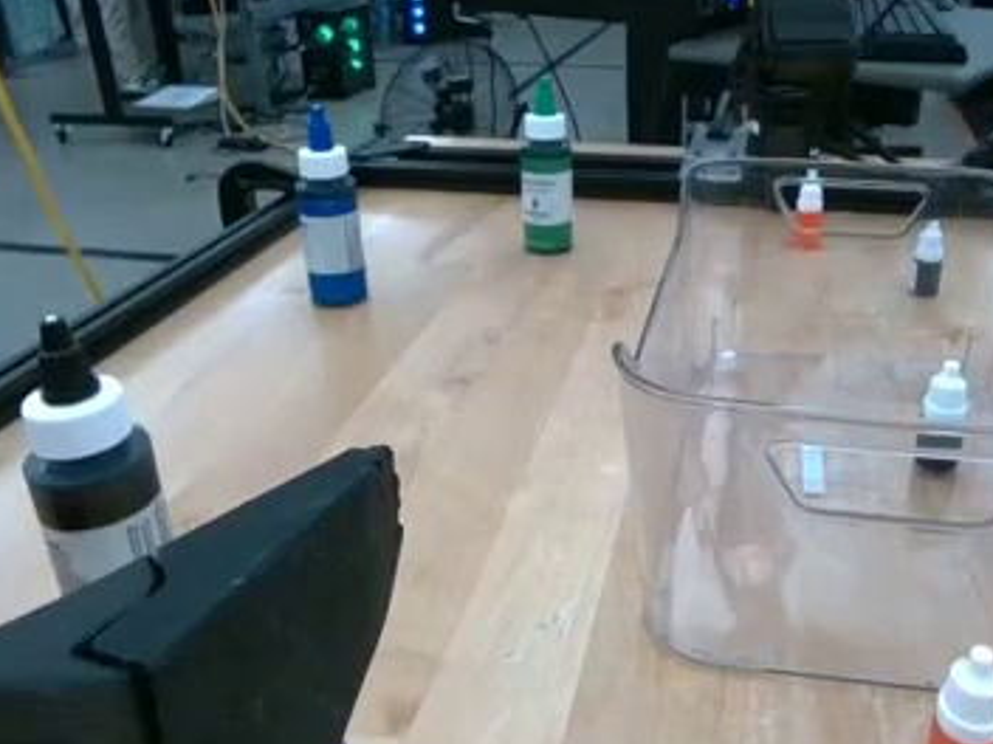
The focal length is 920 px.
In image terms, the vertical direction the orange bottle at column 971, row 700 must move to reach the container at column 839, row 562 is up.
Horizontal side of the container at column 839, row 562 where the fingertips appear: left
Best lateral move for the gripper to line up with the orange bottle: right.
